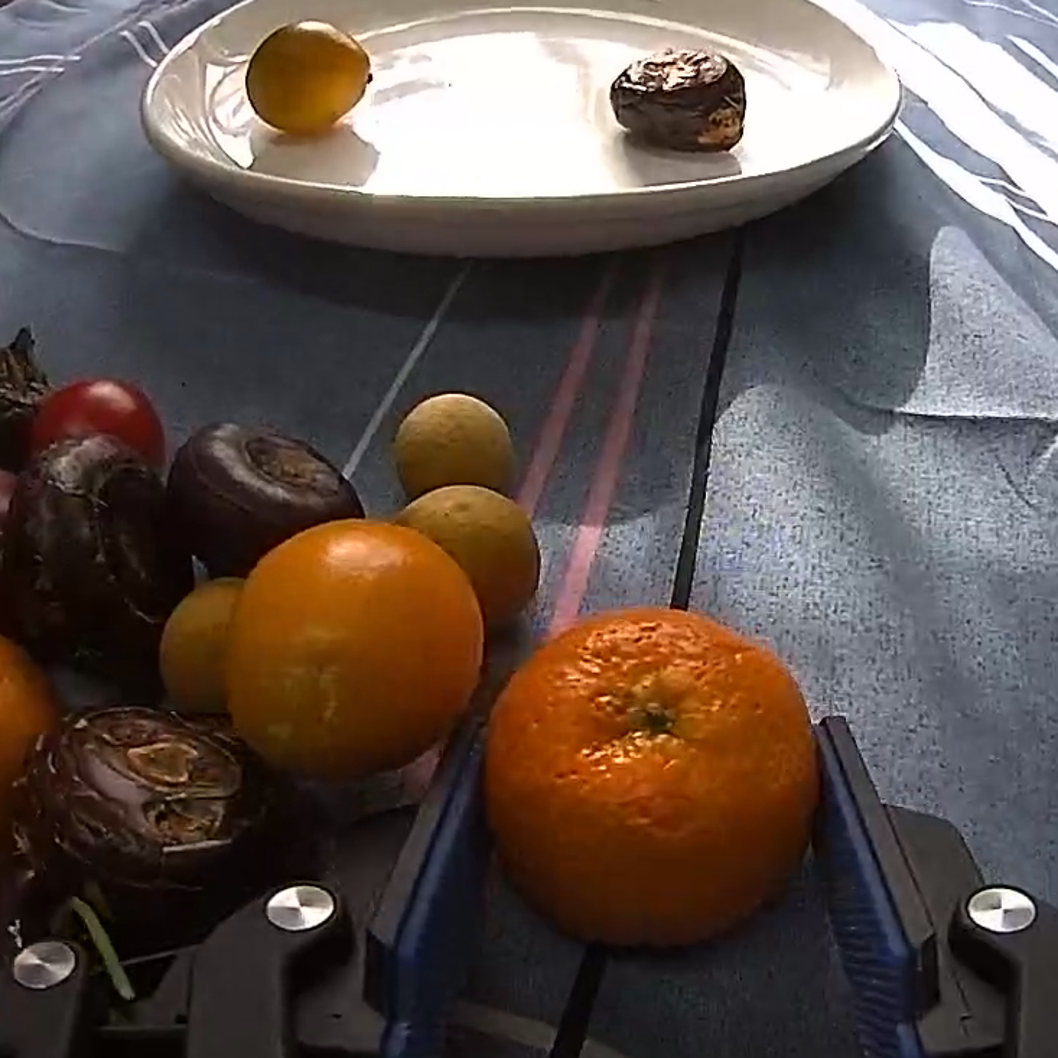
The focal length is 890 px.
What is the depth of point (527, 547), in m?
0.15
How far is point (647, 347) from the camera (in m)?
0.21
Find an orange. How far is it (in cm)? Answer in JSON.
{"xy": [653, 768], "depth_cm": 10.0}
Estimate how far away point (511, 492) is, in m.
0.18
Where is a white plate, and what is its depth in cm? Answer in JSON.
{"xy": [485, 143], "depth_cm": 26.5}
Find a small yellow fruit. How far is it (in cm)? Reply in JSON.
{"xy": [492, 540], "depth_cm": 14.3}
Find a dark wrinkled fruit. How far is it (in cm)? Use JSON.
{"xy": [244, 488], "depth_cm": 13.5}
